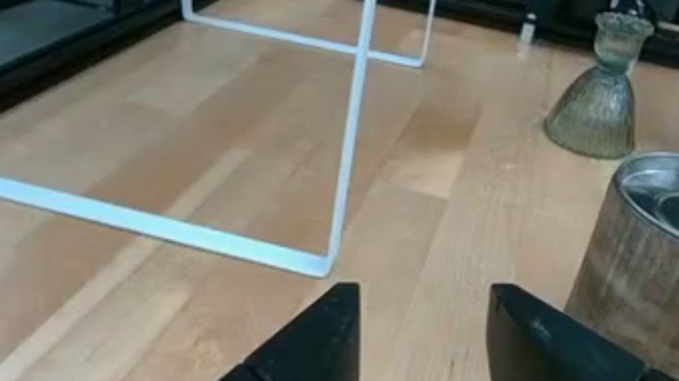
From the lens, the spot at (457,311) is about 31.9 cm away.
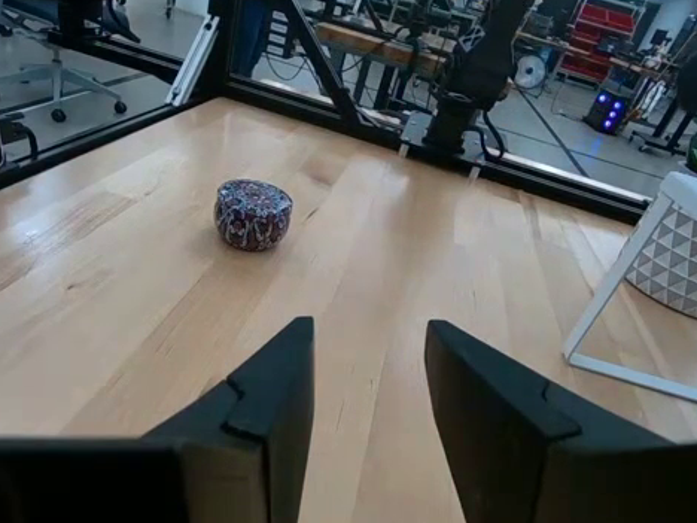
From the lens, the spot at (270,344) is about 8.9 cm away.
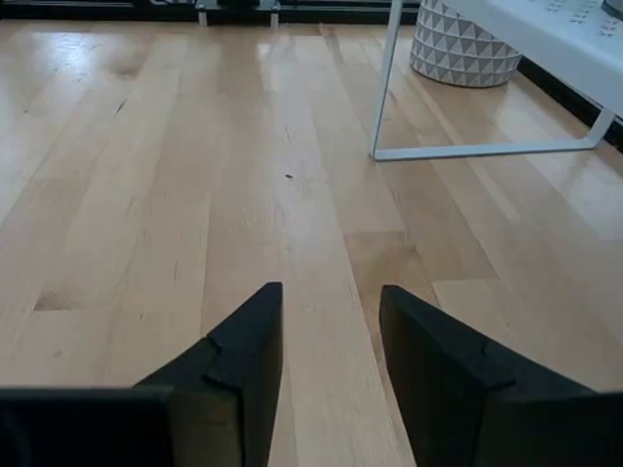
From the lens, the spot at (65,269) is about 25.3 cm away.
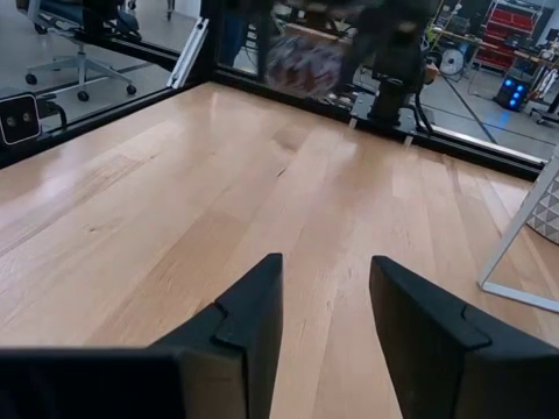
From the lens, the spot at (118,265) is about 28.6 cm away.
